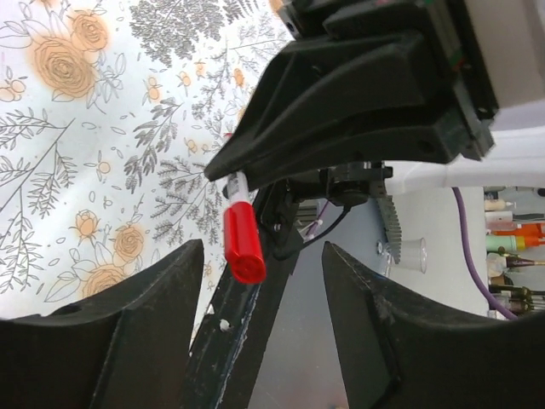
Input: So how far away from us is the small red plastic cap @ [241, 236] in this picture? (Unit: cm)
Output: About 12.1 cm from the camera.
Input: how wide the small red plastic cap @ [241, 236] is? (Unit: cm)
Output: 1.3 cm
